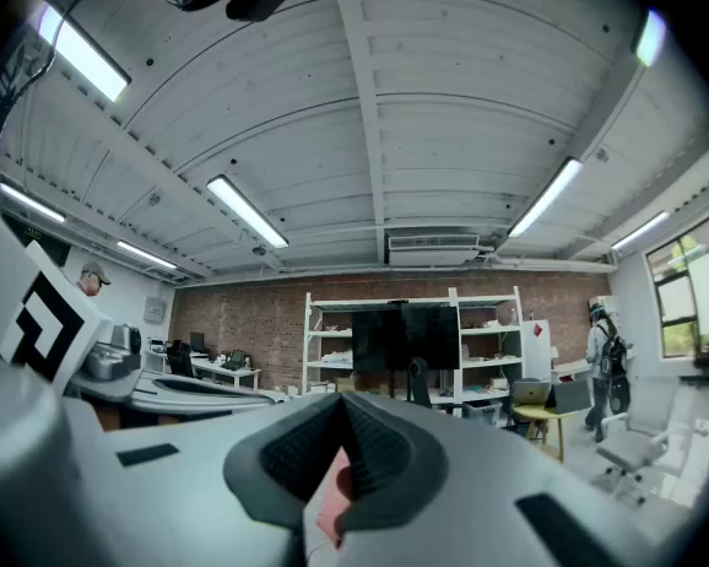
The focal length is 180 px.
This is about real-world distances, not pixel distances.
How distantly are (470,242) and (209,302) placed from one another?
199.28 inches

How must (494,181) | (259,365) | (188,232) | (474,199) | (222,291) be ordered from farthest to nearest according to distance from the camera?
(222,291) → (259,365) → (188,232) → (474,199) → (494,181)

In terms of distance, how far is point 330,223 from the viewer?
2418 mm

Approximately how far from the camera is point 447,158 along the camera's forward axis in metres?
1.44

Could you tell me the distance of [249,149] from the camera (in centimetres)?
129.4

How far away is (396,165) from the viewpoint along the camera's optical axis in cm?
155.9

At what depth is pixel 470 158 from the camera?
1.39 metres

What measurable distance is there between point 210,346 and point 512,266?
19.540 ft

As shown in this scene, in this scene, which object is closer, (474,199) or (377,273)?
(474,199)

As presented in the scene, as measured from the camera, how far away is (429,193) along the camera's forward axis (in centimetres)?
186.9

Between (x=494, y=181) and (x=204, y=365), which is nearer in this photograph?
(x=494, y=181)

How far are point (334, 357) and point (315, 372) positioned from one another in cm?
64.1

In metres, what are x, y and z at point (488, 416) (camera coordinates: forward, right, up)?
(1.648, 1.668, -1.579)

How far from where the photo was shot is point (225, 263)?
10.933ft

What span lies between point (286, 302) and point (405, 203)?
8.186ft

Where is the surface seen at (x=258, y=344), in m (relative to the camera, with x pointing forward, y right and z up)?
(3.021, -1.762, -1.096)

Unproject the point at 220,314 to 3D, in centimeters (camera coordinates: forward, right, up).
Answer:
(332.1, -283.0, -62.1)

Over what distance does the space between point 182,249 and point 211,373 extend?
7.957 ft

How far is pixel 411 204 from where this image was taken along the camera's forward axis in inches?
81.25

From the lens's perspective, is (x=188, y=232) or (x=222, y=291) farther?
(x=222, y=291)

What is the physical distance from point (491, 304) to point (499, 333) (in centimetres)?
47.2

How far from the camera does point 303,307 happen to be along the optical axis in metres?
3.12

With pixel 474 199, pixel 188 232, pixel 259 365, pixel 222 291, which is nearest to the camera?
pixel 474 199
